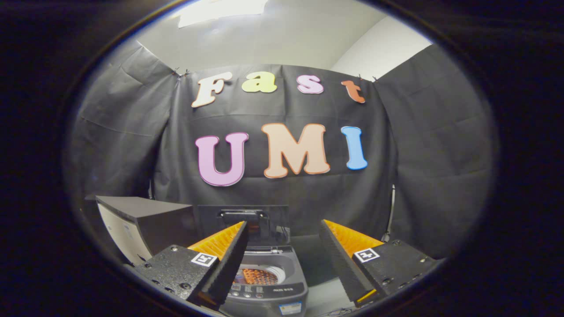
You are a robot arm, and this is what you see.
Measured from the camera, the spot at pixel x=339, y=203 is 72.6 cm away.
By my estimate, the spot at pixel x=239, y=156 is 68.1 cm from the camera.
The z-distance from the camera to the spot at pixel x=273, y=198 is 68.2 cm.
Seen from the camera, the spot at pixel x=286, y=165 lies at a depth of 70.0 cm.
